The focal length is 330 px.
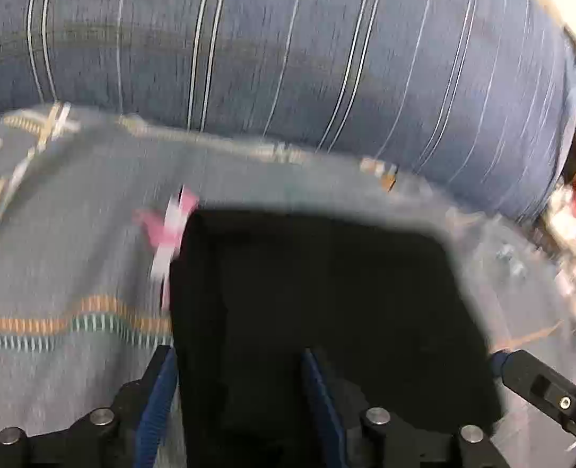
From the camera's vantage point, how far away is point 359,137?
0.381 meters

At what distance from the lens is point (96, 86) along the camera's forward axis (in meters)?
0.242

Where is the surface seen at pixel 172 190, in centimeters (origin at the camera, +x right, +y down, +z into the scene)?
(-8.1, -3.2, 21.9)

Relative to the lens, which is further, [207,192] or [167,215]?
[207,192]

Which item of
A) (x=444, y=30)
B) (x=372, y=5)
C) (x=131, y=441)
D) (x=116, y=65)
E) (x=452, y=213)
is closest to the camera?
(x=131, y=441)

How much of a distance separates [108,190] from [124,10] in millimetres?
169

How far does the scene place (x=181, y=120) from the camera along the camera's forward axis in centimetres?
30.2

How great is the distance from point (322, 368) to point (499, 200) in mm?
619

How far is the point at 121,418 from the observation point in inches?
2.55

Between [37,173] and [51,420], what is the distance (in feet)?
0.545

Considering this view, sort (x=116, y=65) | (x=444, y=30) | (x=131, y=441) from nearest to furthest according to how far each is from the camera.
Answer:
(x=131, y=441) < (x=116, y=65) < (x=444, y=30)

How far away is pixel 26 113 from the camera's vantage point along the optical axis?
204 mm

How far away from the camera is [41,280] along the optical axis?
13.6cm

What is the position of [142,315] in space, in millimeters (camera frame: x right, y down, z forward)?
(-74, 41, 151)

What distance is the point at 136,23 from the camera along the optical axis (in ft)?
0.716

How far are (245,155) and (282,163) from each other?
37 mm

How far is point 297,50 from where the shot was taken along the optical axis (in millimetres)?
286

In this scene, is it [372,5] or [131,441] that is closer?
[131,441]

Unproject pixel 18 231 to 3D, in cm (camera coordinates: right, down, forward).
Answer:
(-15.8, -0.6, 14.5)

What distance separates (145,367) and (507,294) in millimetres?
396

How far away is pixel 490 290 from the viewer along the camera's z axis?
1.032ft

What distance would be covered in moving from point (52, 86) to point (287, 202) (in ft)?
0.804

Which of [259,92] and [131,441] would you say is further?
[259,92]
